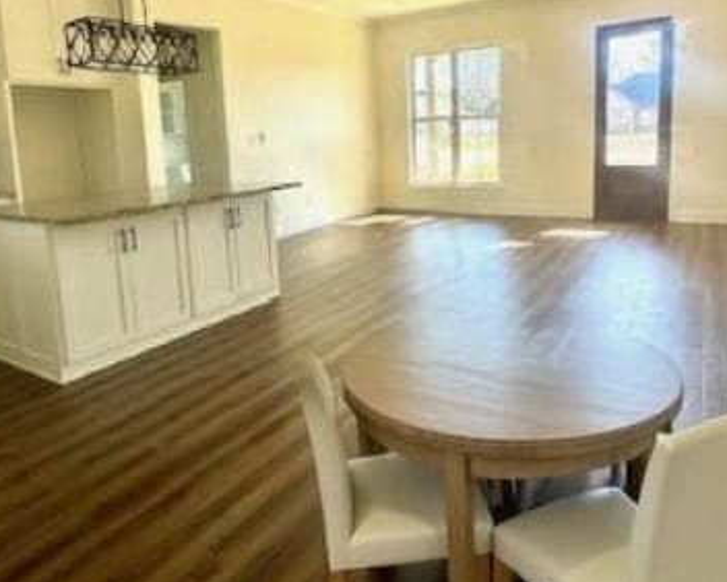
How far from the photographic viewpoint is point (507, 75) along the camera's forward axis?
7902 millimetres

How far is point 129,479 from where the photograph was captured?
2.53 m

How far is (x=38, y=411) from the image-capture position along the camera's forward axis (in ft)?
10.3

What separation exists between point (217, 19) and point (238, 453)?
520 centimetres

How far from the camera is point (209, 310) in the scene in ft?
14.1

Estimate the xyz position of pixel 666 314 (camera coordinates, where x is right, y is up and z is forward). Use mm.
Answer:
(2000, -131, 4021)

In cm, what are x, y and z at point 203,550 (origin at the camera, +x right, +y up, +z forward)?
(-52, -83, 212)

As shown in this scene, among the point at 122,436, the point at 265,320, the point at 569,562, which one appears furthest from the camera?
the point at 265,320

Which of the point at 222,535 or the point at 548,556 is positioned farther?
the point at 222,535

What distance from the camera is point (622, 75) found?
281 inches

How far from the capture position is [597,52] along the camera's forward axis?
7209 mm

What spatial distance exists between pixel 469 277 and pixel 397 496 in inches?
145

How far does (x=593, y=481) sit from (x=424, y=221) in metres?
6.03

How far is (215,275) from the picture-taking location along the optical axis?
4.33 metres

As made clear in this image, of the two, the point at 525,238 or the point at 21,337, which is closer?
the point at 21,337

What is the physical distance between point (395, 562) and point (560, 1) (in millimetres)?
7582

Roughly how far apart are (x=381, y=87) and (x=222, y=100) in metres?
3.33

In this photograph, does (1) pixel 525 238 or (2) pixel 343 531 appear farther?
(1) pixel 525 238

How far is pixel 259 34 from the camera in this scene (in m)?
6.85

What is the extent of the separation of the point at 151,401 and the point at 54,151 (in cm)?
380

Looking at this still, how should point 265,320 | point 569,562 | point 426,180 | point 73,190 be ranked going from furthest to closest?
point 426,180 > point 73,190 > point 265,320 > point 569,562

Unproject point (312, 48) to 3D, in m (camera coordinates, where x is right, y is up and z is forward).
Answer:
(-0.68, 3.27, 7.74)

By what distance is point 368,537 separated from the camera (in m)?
1.54
